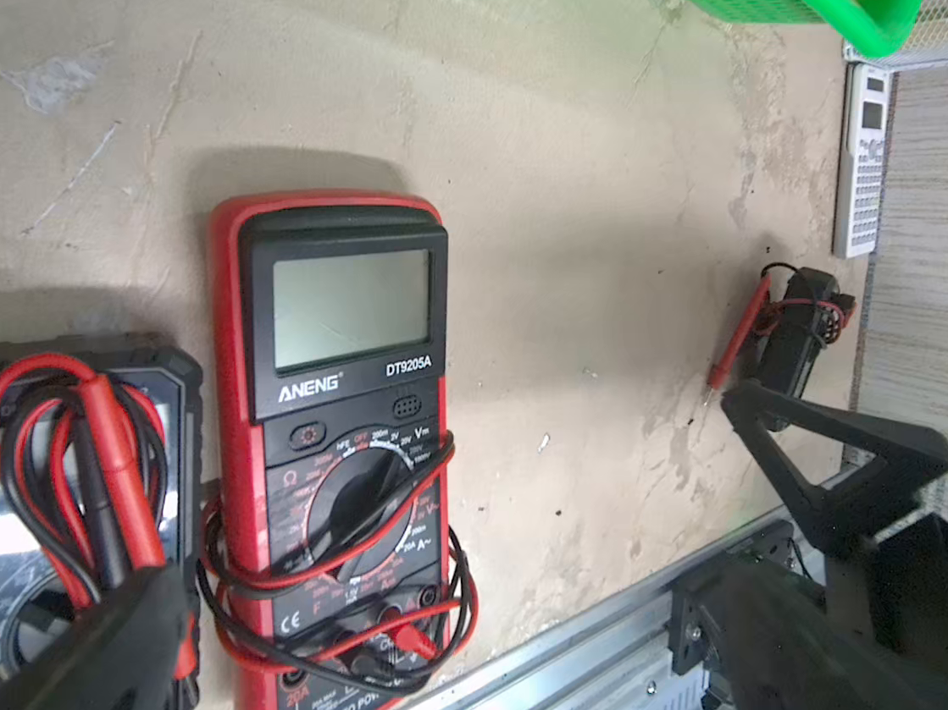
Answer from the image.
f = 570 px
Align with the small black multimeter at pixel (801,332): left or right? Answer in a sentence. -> The small black multimeter at pixel (801,332) lies to the gripper's right.
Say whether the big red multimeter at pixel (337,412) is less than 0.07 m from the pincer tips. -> no
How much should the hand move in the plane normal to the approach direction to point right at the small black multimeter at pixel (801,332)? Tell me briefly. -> You'd move 0.255 m to the right and 0.138 m down.
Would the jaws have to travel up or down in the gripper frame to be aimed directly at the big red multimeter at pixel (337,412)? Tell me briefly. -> You'd move down.
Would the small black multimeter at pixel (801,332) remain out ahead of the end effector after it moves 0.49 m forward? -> no
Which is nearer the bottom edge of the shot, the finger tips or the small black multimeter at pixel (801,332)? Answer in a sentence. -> The finger tips are closer to the bottom edge than the small black multimeter at pixel (801,332).
